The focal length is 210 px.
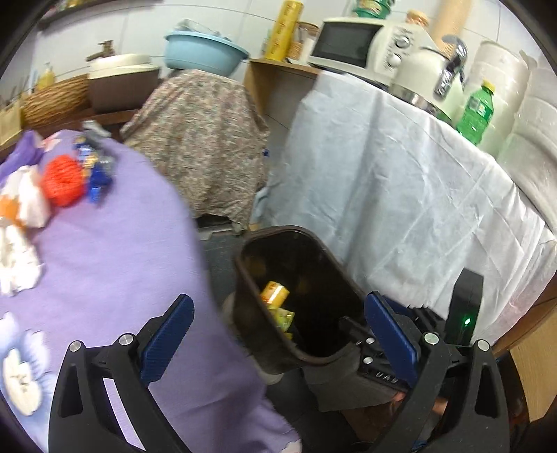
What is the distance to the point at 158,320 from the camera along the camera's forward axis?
7.9 centimetres

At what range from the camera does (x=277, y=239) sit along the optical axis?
1.654ft

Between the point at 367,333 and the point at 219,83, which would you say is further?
the point at 219,83

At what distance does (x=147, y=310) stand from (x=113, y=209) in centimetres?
12.6

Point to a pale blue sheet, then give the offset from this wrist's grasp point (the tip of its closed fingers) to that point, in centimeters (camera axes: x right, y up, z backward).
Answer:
(400,181), offset (23.1, 13.4, -22.1)

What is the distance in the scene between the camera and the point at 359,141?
436mm

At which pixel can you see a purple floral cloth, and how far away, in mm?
[104, 251], 151 mm

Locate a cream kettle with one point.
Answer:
(428, 73)

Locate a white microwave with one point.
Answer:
(352,45)

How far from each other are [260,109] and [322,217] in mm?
909

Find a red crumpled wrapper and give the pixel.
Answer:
(64, 181)

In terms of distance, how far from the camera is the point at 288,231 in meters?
0.505

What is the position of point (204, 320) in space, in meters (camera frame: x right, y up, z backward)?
(-0.058, -0.068, -0.151)

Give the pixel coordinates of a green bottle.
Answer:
(475,112)

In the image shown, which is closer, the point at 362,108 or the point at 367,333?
the point at 367,333

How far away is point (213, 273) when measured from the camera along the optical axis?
938mm

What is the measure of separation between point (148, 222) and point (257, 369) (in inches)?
20.39

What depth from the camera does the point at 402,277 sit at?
1.131 ft

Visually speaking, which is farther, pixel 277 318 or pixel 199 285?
pixel 277 318

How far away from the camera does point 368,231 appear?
42.0cm

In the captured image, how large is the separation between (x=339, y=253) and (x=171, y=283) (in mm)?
440

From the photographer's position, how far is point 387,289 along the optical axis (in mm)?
367

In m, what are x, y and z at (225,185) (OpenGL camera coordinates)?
(-0.221, 0.196, -0.835)
